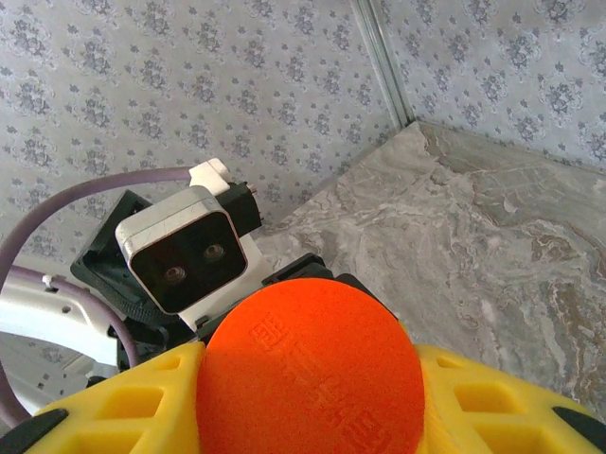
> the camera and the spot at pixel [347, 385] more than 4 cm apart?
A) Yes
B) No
A) Yes
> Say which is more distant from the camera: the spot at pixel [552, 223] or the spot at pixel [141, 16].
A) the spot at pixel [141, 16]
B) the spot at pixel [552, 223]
A) the spot at pixel [141, 16]
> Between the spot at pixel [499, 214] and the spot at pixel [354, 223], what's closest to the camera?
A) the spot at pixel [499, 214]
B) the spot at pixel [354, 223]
A) the spot at pixel [499, 214]
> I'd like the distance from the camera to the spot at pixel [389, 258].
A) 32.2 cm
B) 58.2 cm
B) 58.2 cm
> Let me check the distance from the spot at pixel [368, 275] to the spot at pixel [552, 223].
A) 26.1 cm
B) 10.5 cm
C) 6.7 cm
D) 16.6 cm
A) 26.1 cm
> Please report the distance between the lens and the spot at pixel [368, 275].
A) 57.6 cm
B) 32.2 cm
A) 57.6 cm
